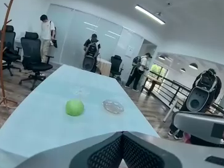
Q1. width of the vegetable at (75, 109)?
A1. Something like 9.7 centimeters.

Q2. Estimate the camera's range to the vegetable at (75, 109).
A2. Looks like 44.0 centimeters.

